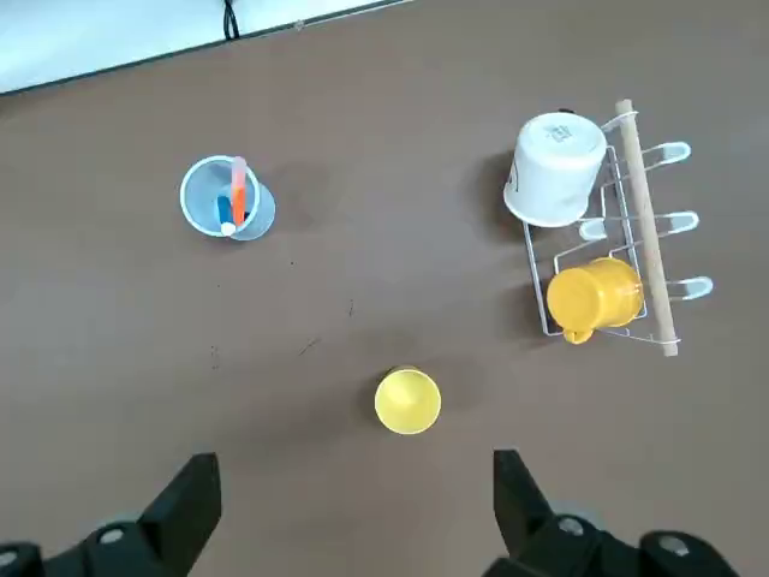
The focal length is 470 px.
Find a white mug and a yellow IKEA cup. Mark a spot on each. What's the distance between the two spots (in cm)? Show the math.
White mug: at (559, 147), depth: about 45.3 cm
Yellow IKEA cup: at (596, 295), depth: about 45.1 cm
Offset in the image plane: about 14.9 cm
Depth offset = 45.3 - 45.1 = 0.2 cm
Straight-line distance = sqrt(offset in the image plane^2 + depth offset^2) = sqrt(14.9^2 + 0.2^2) = 14.9 cm
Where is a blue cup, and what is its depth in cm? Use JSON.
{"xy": [207, 180], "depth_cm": 54.3}
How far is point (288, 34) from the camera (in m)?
0.606
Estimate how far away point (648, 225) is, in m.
0.439
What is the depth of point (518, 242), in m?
0.611
